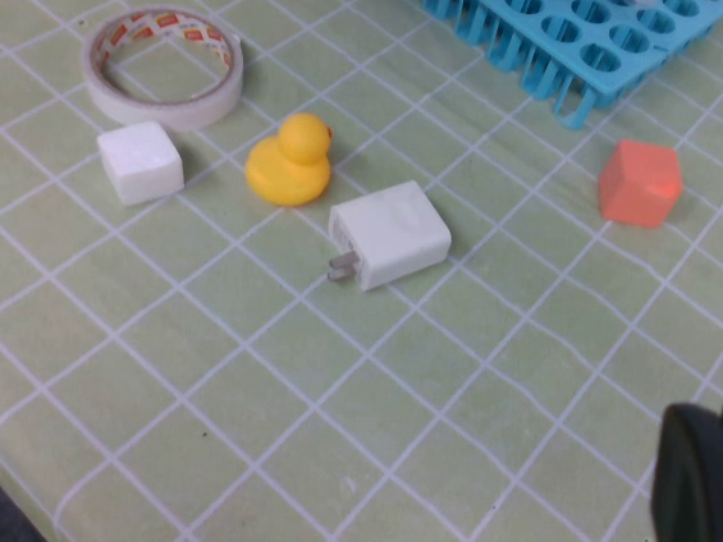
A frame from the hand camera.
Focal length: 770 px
1. What width must the gripper clear to close on the white cube? In cm, please.
3.8 centimeters
2. As seen in the photo, which lies farther from the camera: the rack or the white cube?
the rack
